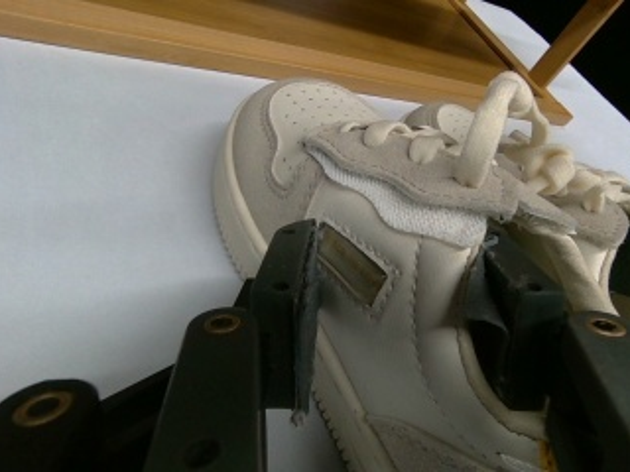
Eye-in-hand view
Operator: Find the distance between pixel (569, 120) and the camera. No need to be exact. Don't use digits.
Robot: Three hundred fifty-six millimetres
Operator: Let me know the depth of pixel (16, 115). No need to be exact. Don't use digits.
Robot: One hundred forty-six millimetres
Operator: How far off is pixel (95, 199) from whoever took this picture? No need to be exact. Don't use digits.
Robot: One hundred thirty-seven millimetres
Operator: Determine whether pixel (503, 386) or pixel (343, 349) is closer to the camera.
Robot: Pixel (503, 386)
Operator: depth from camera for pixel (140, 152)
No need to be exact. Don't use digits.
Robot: One hundred fifty-six millimetres
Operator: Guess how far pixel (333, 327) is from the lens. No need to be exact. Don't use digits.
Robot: Ninety-seven millimetres
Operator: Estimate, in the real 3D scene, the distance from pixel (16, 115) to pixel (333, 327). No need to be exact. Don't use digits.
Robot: One hundred twenty-seven millimetres
